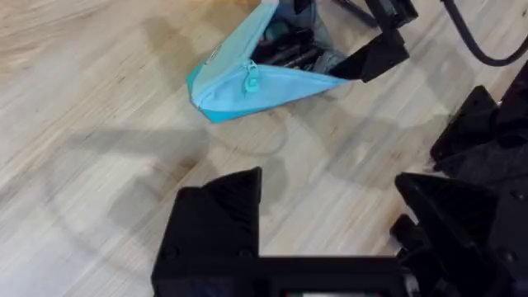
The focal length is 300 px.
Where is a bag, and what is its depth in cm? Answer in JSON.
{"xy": [241, 86], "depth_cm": 37.7}
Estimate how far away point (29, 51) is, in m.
0.35
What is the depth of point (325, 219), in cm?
48.4
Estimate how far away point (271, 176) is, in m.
0.45
